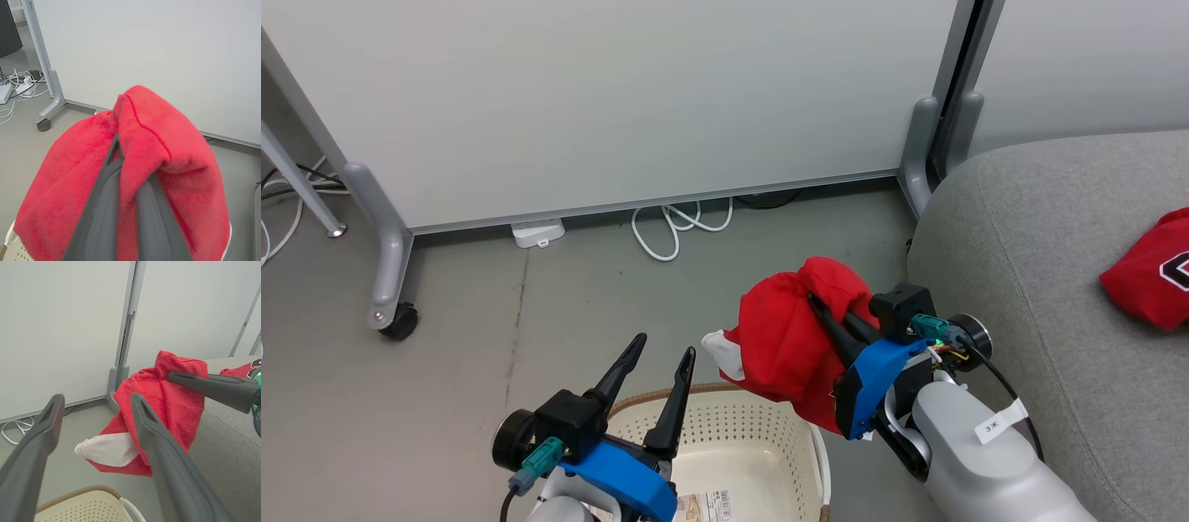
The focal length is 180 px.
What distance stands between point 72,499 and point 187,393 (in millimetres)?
383

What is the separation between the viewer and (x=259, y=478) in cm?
37.9

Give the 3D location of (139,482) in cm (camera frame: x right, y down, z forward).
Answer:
(3.3, 32.2, 64.1)

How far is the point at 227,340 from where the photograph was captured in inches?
54.66

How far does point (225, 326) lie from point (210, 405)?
3.362ft

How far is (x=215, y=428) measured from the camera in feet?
1.478

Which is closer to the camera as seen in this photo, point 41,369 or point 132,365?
point 41,369

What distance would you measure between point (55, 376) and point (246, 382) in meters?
0.676

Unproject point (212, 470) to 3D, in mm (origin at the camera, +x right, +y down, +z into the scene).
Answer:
(192, 187, 451)

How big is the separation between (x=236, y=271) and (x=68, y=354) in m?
1.071

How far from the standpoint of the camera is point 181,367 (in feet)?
0.641

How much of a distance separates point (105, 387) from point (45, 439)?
2.792 ft

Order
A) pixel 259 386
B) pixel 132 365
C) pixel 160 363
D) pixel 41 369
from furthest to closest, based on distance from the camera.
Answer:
1. pixel 132 365
2. pixel 41 369
3. pixel 160 363
4. pixel 259 386

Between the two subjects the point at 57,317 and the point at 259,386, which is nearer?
the point at 259,386

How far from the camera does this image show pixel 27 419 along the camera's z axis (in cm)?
76.8

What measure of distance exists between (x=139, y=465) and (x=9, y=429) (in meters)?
0.761

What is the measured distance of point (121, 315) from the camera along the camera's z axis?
0.761 m

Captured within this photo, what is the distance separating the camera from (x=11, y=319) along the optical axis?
50.9 cm

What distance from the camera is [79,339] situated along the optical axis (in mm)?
690

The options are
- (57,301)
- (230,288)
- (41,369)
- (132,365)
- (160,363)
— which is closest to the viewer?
(160,363)

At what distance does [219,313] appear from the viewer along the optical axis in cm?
115.7

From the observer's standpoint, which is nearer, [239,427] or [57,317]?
[239,427]

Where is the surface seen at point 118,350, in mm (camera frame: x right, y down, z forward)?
(-59, -200, 843)
